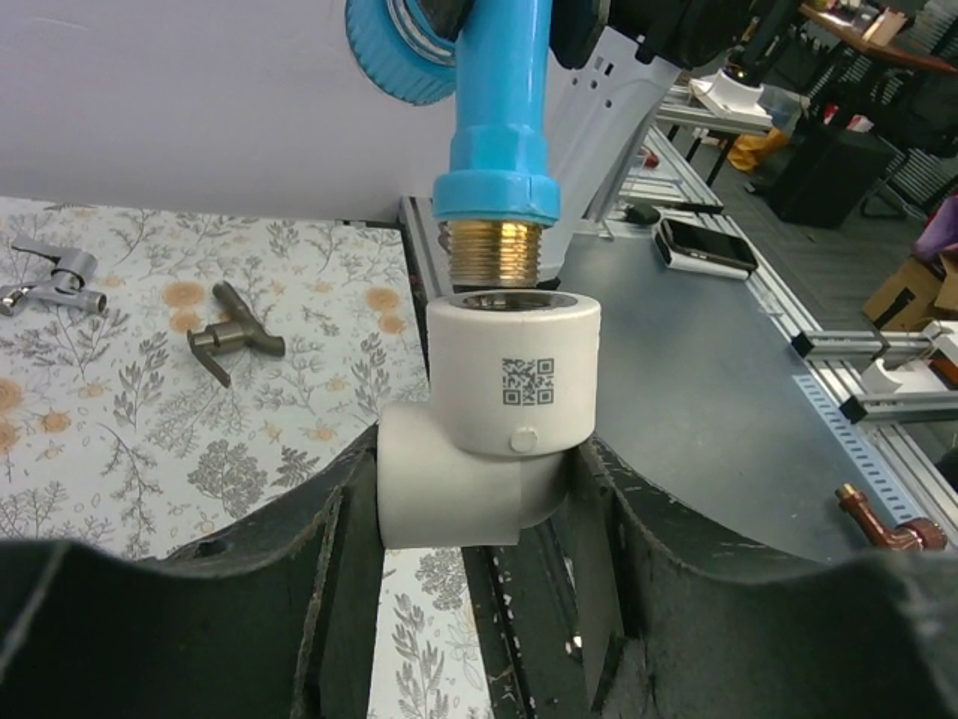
Can I get the width of the white elbow fitting (mm)?

46 millimeters

In this picture, how far from the camera is the white elbow fitting (mm)?

123 millimeters

What is the distance between the camera and the QR code (mm)?

115 millimeters

